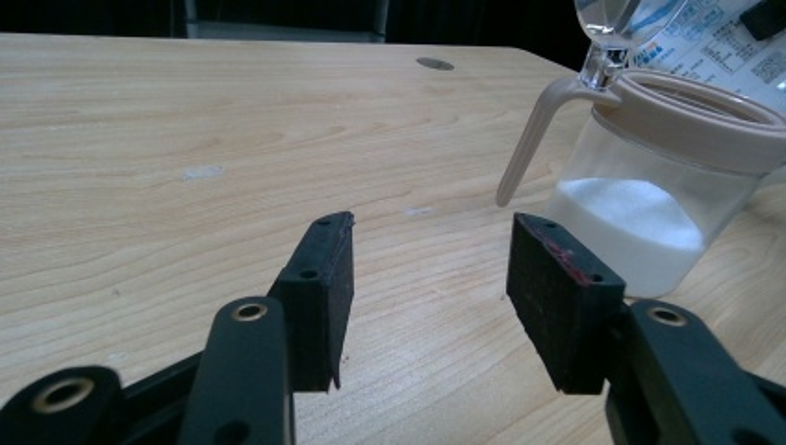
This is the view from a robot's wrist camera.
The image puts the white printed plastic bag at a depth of 28.5 centimetres.
